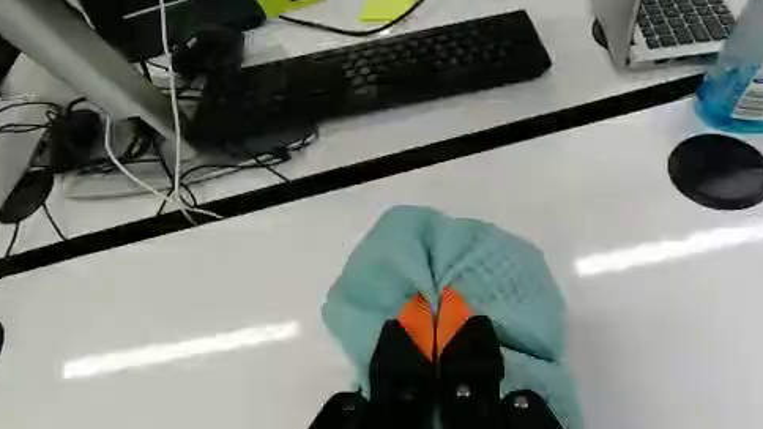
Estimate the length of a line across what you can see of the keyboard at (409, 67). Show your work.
Actual size ≈ 43.7 cm
Edge pixels: (190, 124), (536, 35)
Size in pixels = √((536 − 190)² + (124 − 35)²) = 357 px
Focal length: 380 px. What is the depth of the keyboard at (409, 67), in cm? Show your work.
Distance from the camera = focal length × actual size ÷ size in pixels = 380 × 43.7 ÷ 357 = 46.5 cm
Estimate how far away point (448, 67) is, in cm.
44.5
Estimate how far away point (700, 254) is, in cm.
33.3
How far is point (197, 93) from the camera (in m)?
0.518
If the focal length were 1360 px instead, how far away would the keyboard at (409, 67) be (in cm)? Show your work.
Distance from the camera = focal length × actual size ÷ size in pixels = 1360 × 43.7 ÷ 357 = 166.5 cm
